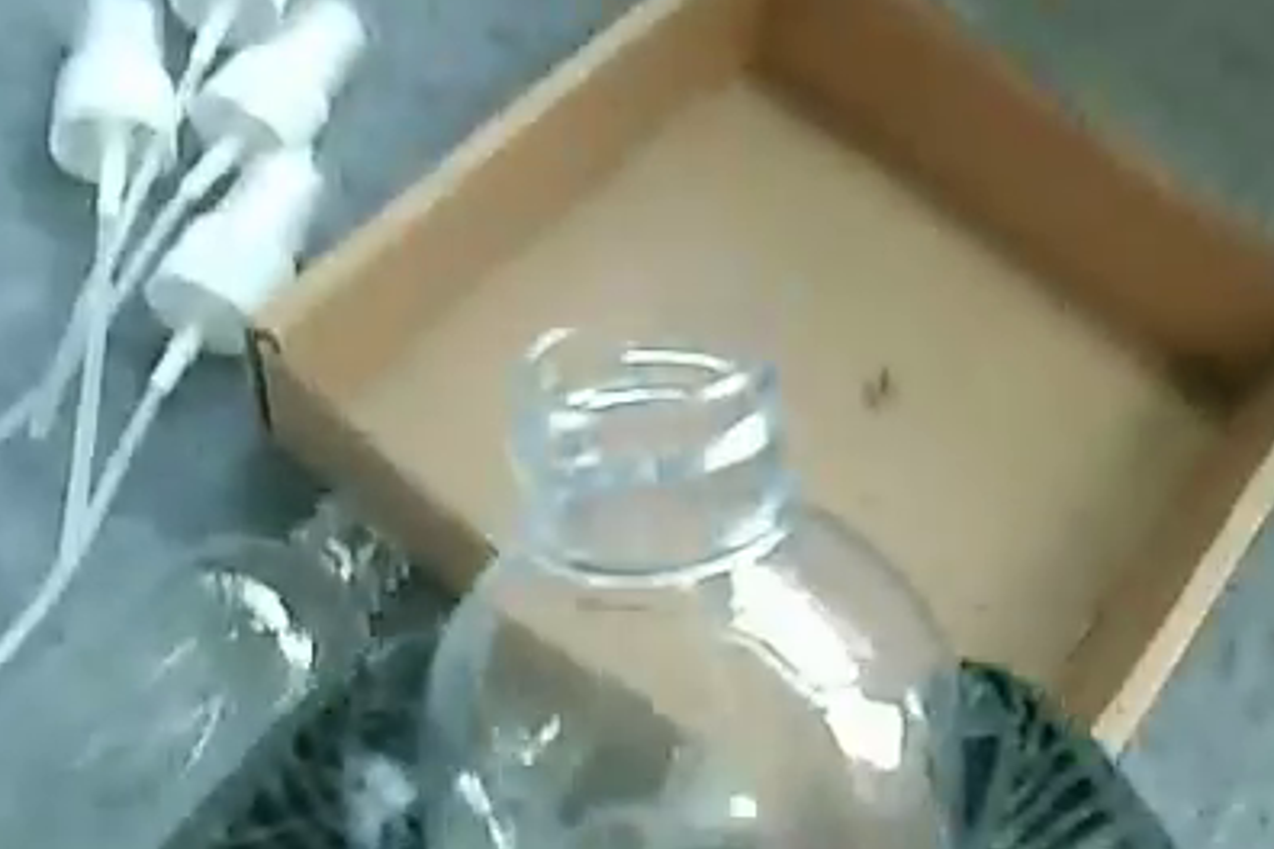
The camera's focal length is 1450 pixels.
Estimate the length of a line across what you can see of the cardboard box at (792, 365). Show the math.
Actual span ≈ 15.1 cm
Endpoints: (470, 138), (1184, 642)
Span in the image = √((1184 − 470)² + (642 − 138)²) = 874 px
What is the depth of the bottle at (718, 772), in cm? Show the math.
Actual span ≈ 3.8 cm
Endpoints: (430, 744), (949, 795)
Span in the image = √((949 − 430)² + (795 − 744)²) = 521 px
Depth = focal length × actual span ÷ span in the image = 1450 × 3.8 ÷ 521 = 10.6 cm
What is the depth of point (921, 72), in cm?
31.2
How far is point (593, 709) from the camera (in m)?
0.10
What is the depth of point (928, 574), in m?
0.28
